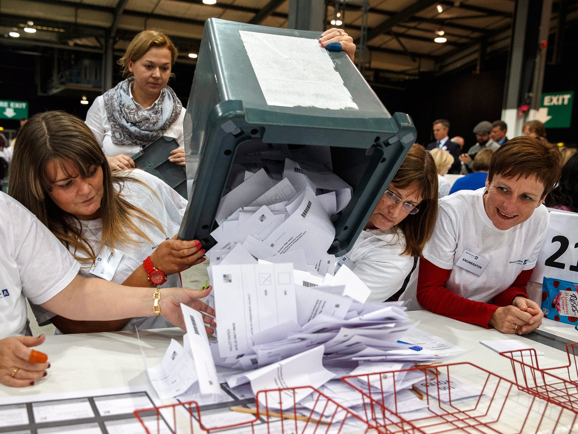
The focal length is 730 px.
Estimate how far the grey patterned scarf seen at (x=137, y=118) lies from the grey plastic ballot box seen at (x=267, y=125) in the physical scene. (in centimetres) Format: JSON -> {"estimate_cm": 164.0}
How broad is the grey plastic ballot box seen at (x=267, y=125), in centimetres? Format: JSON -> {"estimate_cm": 46.1}
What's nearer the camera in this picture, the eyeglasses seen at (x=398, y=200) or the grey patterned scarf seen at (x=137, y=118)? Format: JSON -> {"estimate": "eyeglasses"}
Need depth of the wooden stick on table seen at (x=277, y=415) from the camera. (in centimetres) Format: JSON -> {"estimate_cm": 135.9}
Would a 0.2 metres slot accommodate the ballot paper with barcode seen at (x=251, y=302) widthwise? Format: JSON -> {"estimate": true}
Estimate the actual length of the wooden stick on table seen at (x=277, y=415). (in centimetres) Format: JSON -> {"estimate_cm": 19.0}
